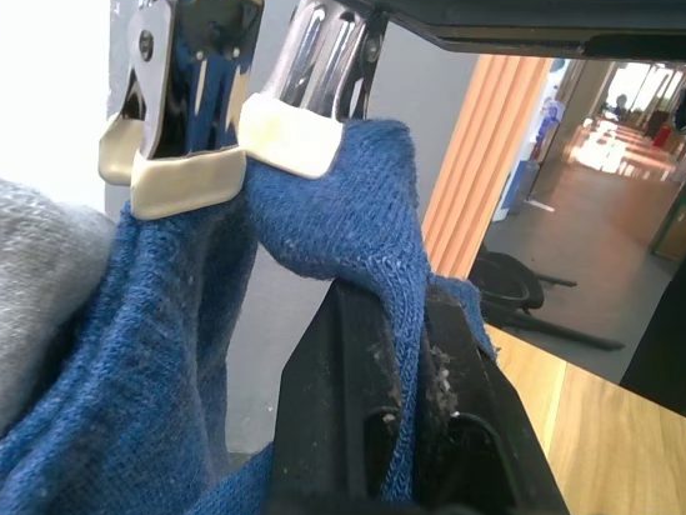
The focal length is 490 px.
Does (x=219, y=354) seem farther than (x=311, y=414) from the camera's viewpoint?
Yes

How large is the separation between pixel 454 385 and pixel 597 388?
55.2 cm

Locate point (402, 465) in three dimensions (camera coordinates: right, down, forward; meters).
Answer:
(0.008, 0.028, 0.066)

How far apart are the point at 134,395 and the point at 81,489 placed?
16 millimetres

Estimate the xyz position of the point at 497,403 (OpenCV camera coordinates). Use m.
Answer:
(0.021, 0.019, 0.065)

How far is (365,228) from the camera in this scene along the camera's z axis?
0.08 metres

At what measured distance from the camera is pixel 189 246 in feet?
0.28

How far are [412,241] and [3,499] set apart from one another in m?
0.07

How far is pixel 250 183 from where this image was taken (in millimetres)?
92

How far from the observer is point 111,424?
78 millimetres

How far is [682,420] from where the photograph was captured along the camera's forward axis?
0.51 m

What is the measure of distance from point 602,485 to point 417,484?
42.6 centimetres

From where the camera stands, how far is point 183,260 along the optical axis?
8.6cm

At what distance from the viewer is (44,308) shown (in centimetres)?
7.6

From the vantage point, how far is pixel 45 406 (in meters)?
0.07

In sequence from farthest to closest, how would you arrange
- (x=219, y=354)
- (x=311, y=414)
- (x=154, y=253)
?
(x=219, y=354) → (x=154, y=253) → (x=311, y=414)

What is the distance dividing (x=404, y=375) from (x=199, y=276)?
4.4 cm

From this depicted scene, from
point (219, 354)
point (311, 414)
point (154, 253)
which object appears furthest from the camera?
point (219, 354)

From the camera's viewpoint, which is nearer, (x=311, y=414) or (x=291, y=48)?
(x=311, y=414)

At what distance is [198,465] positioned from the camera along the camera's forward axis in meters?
0.10

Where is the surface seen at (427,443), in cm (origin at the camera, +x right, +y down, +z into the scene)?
(1.1, 2.5, 6.5)

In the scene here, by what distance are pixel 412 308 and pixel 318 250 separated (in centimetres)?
1.8

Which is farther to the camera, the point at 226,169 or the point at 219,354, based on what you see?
the point at 219,354
